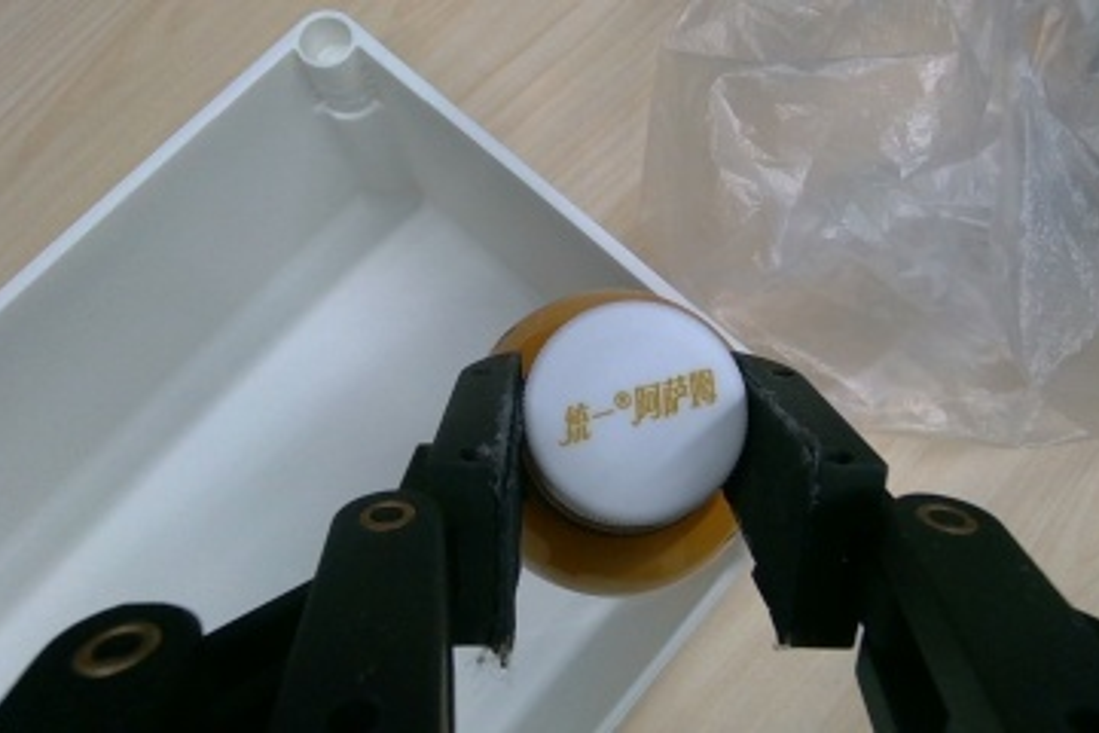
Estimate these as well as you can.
From this photo, how wide is the white cap at (633,401) in inches? Answer in JSON. -> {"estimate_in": 1.2}
What's the as-the-crow-flies distance from the white tray at (187,389) to the white cap at (633,401) in inches? Answer in JSON. -> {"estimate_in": 8.8}
Which is farther away in this picture, the white cap at (633,401) or the white tray at (187,389)? Answer in JSON. -> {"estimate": "white tray"}
